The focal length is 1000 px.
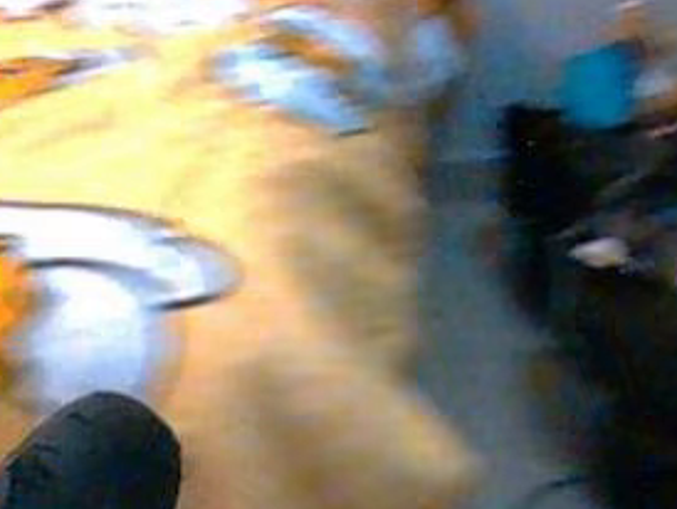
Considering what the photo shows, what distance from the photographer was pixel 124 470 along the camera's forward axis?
9.0 cm

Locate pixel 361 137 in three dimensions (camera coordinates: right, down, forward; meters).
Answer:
(0.017, -0.082, 0.728)

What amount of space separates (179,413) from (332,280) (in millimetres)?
114

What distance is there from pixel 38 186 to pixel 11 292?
88mm

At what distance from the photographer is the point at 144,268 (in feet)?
1.682

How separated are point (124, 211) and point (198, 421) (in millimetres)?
126

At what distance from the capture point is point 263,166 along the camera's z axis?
0.596 metres

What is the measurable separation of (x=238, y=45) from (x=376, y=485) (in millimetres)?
383

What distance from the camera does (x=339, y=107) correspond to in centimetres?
74.1

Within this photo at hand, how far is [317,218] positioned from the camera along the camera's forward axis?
585mm

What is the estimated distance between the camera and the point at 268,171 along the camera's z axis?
0.594 meters

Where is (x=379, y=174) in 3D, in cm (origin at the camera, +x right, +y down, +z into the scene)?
(2.9, -5.4, 70.5)

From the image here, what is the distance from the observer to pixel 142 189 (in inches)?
22.30

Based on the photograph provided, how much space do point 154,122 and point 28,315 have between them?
0.182 metres

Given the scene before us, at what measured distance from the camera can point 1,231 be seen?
0.540 m

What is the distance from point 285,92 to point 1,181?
0.211 meters

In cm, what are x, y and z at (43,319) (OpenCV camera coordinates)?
(-14.3, 3.3, 49.9)

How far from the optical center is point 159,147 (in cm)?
60.9
